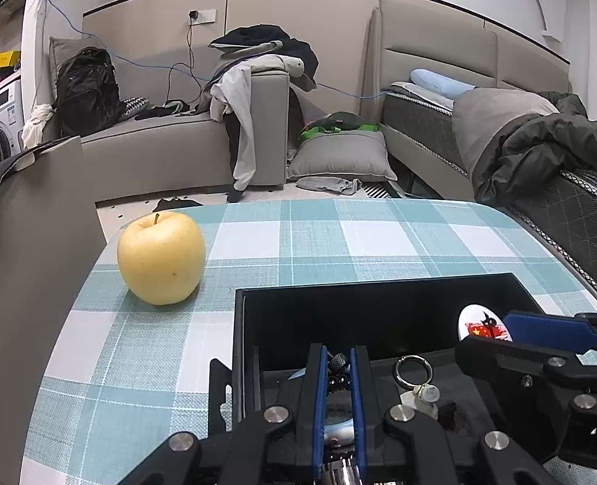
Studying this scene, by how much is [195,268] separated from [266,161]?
3.478 ft

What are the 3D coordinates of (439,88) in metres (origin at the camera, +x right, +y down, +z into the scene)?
(0.659, -0.790, 1.259)

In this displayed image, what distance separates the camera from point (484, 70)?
1.52m

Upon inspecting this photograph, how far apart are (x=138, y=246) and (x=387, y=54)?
1.78m

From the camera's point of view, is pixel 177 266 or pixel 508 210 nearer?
pixel 177 266

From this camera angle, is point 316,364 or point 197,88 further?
point 197,88

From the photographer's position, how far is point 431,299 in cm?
16.5

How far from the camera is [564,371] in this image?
61mm

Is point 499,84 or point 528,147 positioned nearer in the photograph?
point 528,147

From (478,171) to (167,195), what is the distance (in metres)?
1.20

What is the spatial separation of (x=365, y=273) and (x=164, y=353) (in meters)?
0.19

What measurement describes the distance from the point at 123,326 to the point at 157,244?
0.261ft

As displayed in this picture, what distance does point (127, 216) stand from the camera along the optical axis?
1151 mm

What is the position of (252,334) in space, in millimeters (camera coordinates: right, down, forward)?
(-26, 49, 158)

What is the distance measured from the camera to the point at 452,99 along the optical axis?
3.929ft

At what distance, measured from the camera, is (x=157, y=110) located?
1227 millimetres

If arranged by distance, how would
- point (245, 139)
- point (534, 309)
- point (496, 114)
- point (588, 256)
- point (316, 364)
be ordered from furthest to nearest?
point (245, 139) → point (496, 114) → point (588, 256) → point (534, 309) → point (316, 364)

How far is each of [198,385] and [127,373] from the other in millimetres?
58

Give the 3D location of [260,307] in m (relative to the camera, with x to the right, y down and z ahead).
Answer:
(-0.020, 0.033, 0.153)

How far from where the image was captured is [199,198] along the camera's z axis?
4.071 feet

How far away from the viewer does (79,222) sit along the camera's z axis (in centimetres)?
30.9

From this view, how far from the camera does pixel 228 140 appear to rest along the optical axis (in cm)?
113.1

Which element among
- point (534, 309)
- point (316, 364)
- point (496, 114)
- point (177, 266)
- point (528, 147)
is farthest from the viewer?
point (496, 114)
